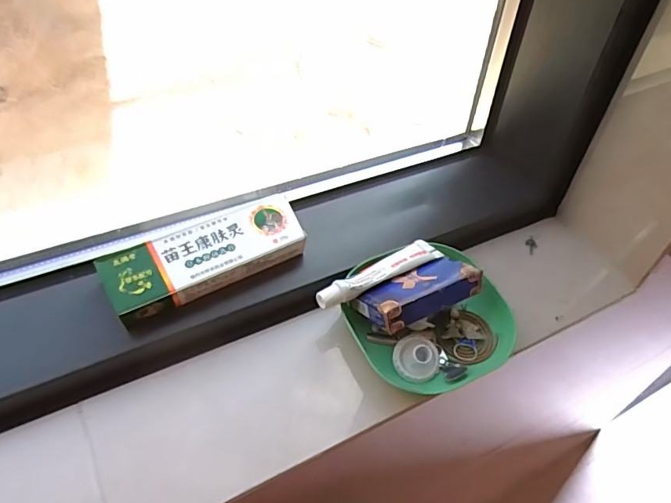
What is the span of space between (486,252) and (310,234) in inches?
6.80

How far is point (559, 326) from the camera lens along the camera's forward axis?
40.2 centimetres

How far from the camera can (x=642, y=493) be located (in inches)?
45.21

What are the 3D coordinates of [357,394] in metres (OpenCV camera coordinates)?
(0.016, 0.106, 0.349)

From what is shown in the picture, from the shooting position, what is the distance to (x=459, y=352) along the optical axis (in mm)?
371

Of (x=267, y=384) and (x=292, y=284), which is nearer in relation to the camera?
(x=267, y=384)

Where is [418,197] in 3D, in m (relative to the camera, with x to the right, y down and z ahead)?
(0.079, -0.050, 0.448)

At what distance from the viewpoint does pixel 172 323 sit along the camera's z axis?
364mm

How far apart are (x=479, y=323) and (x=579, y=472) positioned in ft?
3.62

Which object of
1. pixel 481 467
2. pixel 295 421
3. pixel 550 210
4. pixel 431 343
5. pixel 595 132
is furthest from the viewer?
pixel 481 467

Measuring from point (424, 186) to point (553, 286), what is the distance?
0.15 m

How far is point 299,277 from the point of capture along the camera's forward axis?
0.40m

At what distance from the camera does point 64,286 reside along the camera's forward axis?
14.32 inches

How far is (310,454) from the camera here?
0.32 m

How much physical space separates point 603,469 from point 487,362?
112.5 centimetres

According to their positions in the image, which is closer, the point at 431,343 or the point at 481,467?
the point at 431,343

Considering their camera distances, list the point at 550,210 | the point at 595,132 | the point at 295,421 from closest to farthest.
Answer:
the point at 295,421, the point at 595,132, the point at 550,210

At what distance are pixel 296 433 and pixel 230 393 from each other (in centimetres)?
5.7

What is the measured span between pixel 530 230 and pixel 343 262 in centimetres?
19.6

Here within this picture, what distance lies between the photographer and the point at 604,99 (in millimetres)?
393

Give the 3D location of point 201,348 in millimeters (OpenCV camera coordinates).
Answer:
(-101, 75, 375)

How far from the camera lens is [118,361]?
0.35 m

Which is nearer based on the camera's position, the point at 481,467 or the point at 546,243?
the point at 546,243
